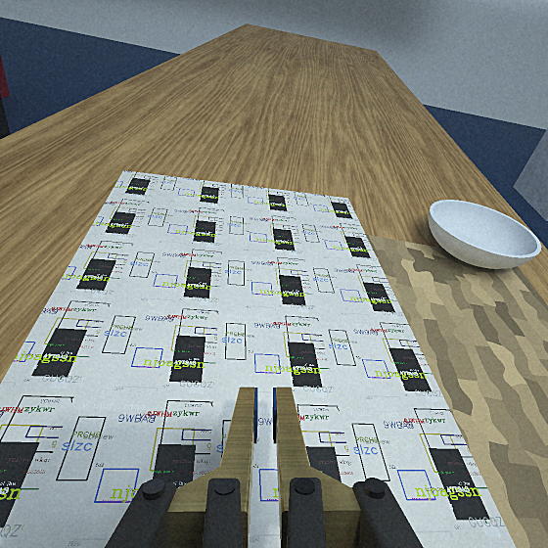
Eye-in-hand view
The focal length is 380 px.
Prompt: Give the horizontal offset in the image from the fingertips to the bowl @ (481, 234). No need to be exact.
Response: Right by 8 inches

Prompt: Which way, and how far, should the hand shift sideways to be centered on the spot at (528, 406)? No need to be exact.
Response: Right by 6 inches

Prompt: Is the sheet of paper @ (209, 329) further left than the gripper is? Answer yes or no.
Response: Yes

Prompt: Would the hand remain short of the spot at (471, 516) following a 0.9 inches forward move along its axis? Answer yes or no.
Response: No

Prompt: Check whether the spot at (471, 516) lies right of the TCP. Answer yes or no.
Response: Yes

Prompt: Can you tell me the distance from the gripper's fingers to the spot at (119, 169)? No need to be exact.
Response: 11 inches

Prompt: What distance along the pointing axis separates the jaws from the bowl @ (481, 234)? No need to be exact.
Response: 9 inches

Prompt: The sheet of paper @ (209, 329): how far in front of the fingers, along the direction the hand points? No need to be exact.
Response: 3 inches

